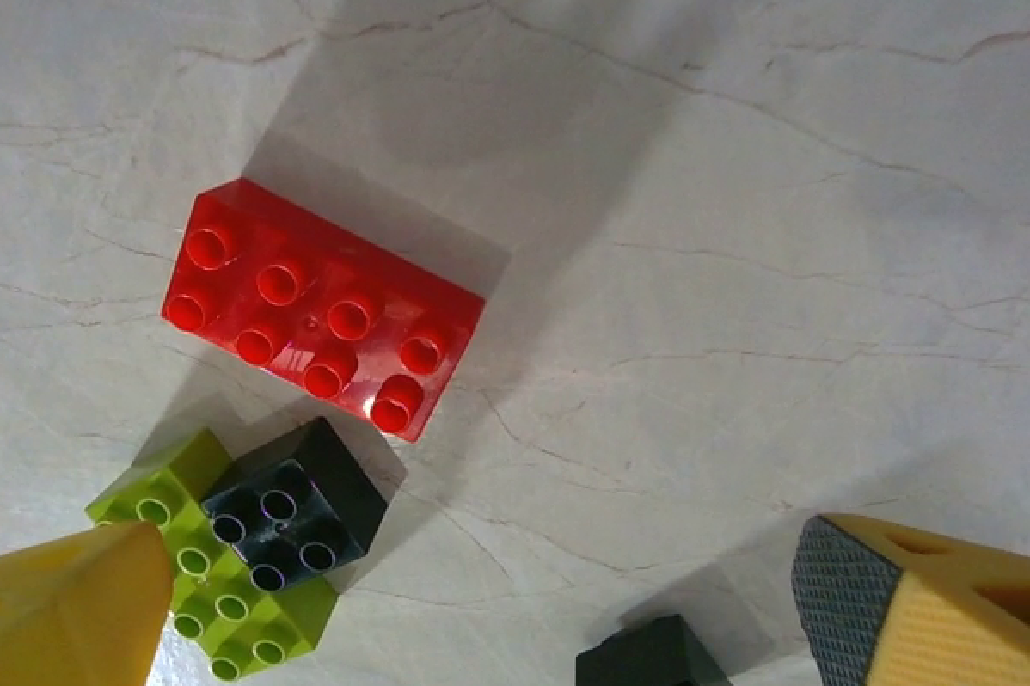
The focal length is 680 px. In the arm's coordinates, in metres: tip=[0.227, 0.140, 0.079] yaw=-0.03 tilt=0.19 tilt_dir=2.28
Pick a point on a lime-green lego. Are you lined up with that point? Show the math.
Lime-green lego: at (214, 583)
Going straight down, the gripper lands at: (519, 357)
Gap right in the image: about -0.077 m
Gap up in the image: about -0.060 m
Image right, in the arm's axes = (cos(yaw), sin(yaw)) = (cos(-0.03), sin(-0.03)) = (1.000, -0.030)
Image up, in the arm's axes = (-sin(yaw), cos(yaw)) = (0.030, 1.000)
Move = gap right * image right + gap up * image up = -0.077 * (1.000, -0.030) + (-0.060) * (0.030, 1.000) = (-0.079, -0.058) m
Target = tip + move = (0.227, 0.140) + (-0.079, -0.058) = (0.148, 0.082) m
Length of the move = sqrt((-0.079)^2 + (-0.058)^2) = 0.098 m
Lined up (within 0.02 m)? 0.098 >= 0.02, so no
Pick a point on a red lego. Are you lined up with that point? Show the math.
Red lego: at (325, 308)
Going straight down, the gripper lands at: (519, 357)
Gap right in the image: about -0.040 m
Gap up in the image: about 0.017 m
Image right, in the arm's axes = (cos(yaw), sin(yaw)) = (cos(-0.03), sin(-0.03)) = (1.000, -0.030)
Image up, in the arm's axes = (-sin(yaw), cos(yaw)) = (0.030, 1.000)
Move = gap right * image right + gap up * image up = -0.040 * (1.000, -0.030) + 0.017 * (0.030, 1.000) = (-0.039, 0.018) m
Target = tip + move = (0.227, 0.140) + (-0.039, 0.018) = (0.188, 0.158) m
Length of the move = sqrt((-0.039)^2 + 0.018^2) = 0.043 m
Lined up (within 0.02 m)? 0.043 >= 0.02, so no
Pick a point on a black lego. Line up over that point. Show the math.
Black lego: at (294, 506)
Going straight down, the gripper lands at: (519, 357)
Gap right in the image: about -0.050 m
Gap up in the image: about -0.031 m
Image right, in the arm's axes = (cos(yaw), sin(yaw)) = (cos(-0.03), sin(-0.03)) = (1.000, -0.030)
Image up, in the arm's axes = (-sin(yaw), cos(yaw)) = (0.030, 1.000)
Move = gap right * image right + gap up * image up = -0.050 * (1.000, -0.030) + (-0.031) * (0.030, 1.000) = (-0.051, -0.029) m
Target = tip + move = (0.227, 0.140) + (-0.051, -0.029) = (0.176, 0.111) m
Length of the move = sqrt((-0.051)^2 + (-0.029)^2) = 0.059 m
Lined up before the move (within 0.02 m)? 0.059 >= 0.02, so no
